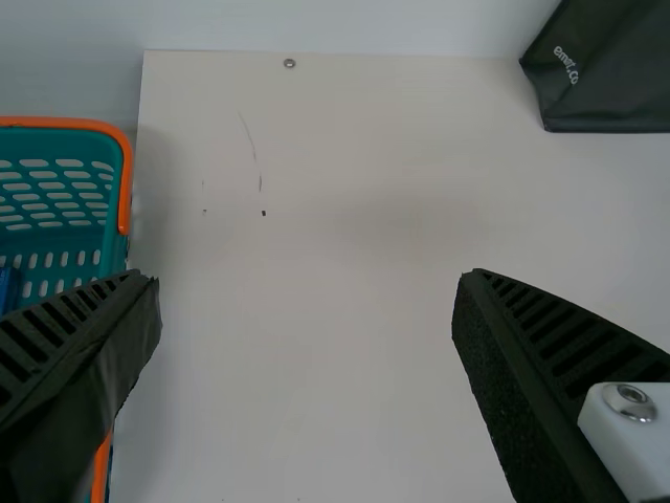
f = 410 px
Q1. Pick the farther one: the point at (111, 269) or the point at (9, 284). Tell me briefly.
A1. Looks like the point at (9, 284).

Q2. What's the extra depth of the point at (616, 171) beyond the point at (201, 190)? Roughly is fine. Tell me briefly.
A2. The point at (616, 171) sits 9 cm further back.

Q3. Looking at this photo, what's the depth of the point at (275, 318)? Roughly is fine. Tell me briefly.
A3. Around 37 cm.

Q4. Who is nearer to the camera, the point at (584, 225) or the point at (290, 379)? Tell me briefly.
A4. The point at (290, 379) is nearer the lens.

